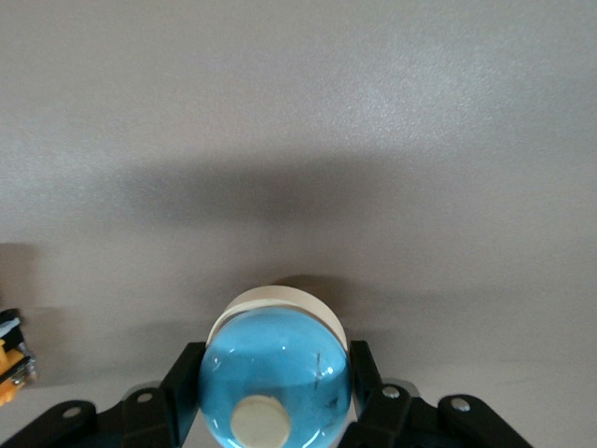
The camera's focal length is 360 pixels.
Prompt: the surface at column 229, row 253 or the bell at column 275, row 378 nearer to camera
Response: The bell at column 275, row 378 is closest.

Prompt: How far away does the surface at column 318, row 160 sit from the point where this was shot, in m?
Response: Maybe 0.153 meters.

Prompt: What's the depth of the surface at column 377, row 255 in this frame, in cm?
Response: Maybe 15.9 centimeters.

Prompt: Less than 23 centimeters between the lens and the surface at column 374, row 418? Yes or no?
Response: yes

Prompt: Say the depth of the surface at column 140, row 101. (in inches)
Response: The camera is 6.1 inches from the surface at column 140, row 101.

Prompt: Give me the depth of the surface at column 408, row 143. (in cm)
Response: Approximately 14.8 centimeters.

